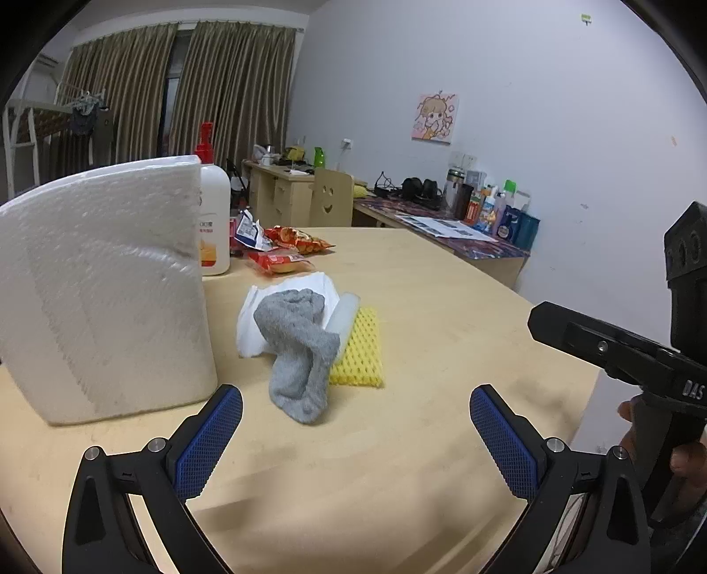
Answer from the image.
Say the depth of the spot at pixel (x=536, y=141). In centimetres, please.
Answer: 76.3 cm
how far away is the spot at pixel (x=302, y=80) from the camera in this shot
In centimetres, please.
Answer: 229.6 cm
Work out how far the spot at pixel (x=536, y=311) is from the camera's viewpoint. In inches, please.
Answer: 3.9 in
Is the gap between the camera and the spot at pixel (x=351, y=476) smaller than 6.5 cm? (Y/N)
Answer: N
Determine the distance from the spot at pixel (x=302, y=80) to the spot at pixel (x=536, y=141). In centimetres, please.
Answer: 283.1 cm
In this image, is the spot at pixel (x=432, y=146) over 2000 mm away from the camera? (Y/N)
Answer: N
